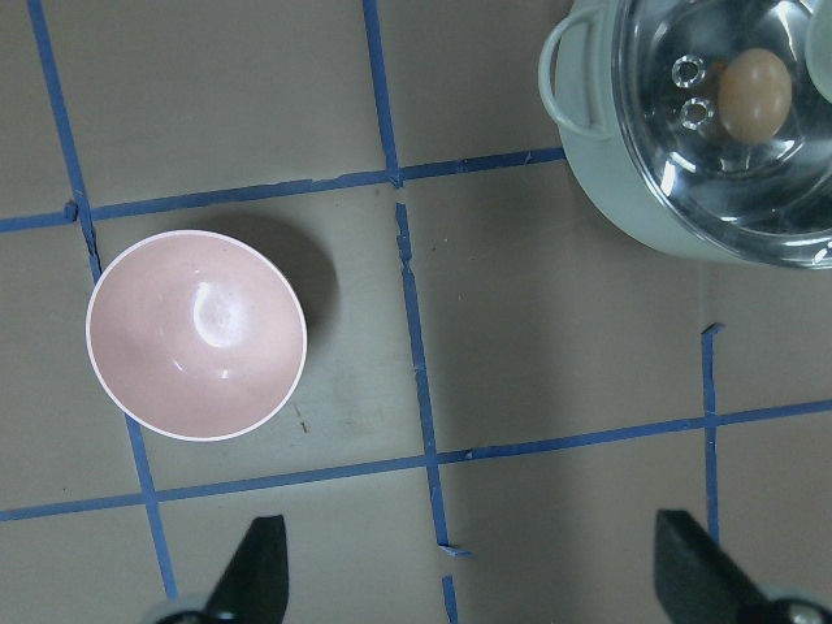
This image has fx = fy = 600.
Prompt: Which horizontal and vertical shift centers the end effector on the small tan-brown oval egg (inches)? A rough figure will do. Use a full sentence.
Response: The alignment correction needed for the small tan-brown oval egg in the end effector's frame is 8 in right and 7 in up.

Prompt: Please estimate how far the small tan-brown oval egg lies ahead of the gripper tips along its pointing axis. Report lengths in inches. A rough figure will do. Use a full sentence.
Response: The remaining forward travel before the fingers are even with the small tan-brown oval egg is 10 in.

